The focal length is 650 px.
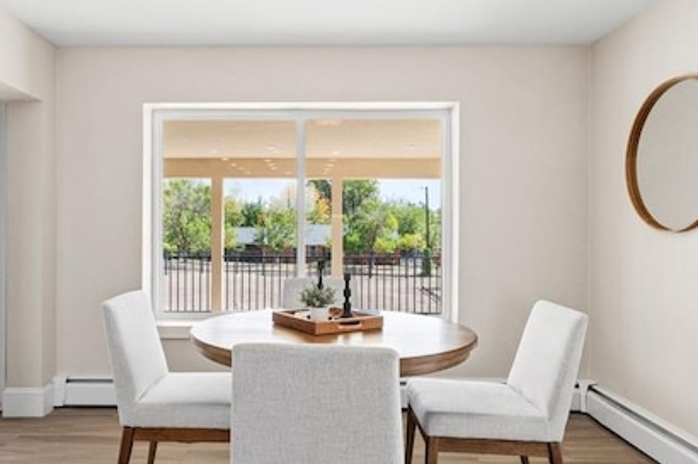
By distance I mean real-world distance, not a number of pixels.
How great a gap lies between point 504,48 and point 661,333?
2.01 m

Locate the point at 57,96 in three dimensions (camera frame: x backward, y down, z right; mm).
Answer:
(-4190, -883, -1899)

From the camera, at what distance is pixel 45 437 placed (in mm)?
3502

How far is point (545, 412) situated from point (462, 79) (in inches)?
97.6

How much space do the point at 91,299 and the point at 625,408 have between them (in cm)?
332

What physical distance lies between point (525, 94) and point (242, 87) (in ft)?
5.95

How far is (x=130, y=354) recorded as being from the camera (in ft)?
8.31

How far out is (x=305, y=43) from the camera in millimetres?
4185

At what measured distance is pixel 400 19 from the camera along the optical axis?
3.77 metres

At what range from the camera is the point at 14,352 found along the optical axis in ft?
12.9

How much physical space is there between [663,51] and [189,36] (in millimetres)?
2620

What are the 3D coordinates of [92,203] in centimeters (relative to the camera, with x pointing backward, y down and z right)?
(-419, -19, -168)

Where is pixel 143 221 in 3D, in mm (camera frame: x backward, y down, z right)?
(-4228, -66, -1352)

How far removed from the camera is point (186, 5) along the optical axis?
3.49 m

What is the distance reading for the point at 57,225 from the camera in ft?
13.6

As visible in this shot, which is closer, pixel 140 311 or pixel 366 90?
pixel 140 311

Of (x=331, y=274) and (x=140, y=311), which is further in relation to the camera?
(x=331, y=274)

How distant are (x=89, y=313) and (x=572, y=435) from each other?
121 inches

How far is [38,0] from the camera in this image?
3.39m

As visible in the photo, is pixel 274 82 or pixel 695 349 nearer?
pixel 695 349

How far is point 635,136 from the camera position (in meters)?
3.66
